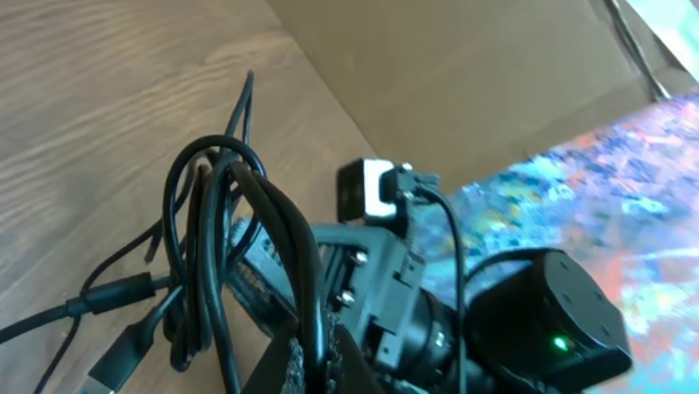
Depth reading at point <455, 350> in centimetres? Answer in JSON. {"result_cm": 26.6}
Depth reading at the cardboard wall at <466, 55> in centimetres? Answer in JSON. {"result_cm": 72.3}
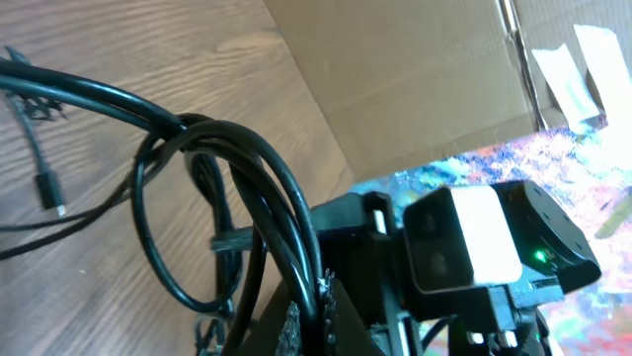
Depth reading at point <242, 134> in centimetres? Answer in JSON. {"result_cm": 9.8}
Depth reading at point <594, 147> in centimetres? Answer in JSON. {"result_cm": 67.1}
